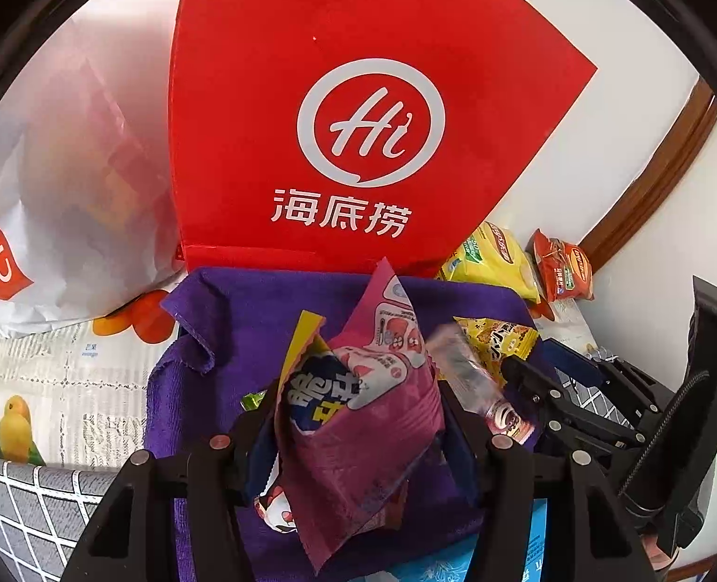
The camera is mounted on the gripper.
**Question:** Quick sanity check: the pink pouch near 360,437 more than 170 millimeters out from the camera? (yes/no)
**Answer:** No

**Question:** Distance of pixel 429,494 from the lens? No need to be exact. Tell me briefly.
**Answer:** Close to 158 millimeters.

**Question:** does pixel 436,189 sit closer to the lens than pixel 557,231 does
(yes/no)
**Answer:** Yes

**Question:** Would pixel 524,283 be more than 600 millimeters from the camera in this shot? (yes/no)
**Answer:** No

